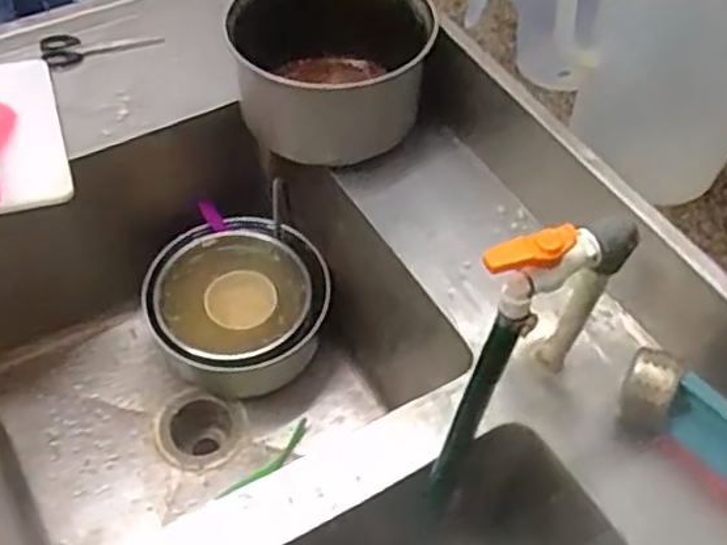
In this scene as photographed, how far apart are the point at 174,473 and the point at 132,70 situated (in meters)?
0.529

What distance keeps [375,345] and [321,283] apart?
115mm

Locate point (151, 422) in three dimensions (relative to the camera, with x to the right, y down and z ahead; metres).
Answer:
(-0.286, 0.202, 1.077)

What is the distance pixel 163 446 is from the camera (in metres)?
1.055

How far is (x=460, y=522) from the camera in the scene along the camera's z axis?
78.9 centimetres

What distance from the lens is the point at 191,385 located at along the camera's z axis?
110.7 centimetres

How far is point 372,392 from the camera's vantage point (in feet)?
3.552

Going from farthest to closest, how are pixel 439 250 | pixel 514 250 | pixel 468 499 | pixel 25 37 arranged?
pixel 25 37 → pixel 439 250 → pixel 468 499 → pixel 514 250

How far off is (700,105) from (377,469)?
48.2cm

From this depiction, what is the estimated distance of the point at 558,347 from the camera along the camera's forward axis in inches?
28.91

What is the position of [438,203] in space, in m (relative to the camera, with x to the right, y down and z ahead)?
(0.082, -0.076, 0.899)

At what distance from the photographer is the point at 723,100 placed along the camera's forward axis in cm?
81.6

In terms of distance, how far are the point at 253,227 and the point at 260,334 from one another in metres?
0.168

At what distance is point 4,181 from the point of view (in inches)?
35.04

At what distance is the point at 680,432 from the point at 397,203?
37.1 centimetres

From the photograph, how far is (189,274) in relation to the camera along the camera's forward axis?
1066 millimetres

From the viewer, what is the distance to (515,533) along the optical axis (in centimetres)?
78.0

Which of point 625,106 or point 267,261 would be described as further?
point 267,261

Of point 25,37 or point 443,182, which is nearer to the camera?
point 443,182

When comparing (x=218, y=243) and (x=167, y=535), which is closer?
(x=167, y=535)

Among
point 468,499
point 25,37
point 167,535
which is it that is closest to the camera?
point 167,535

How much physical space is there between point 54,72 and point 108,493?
0.545m

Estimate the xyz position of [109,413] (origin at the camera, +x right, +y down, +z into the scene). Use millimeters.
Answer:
(-343, 190, 1075)
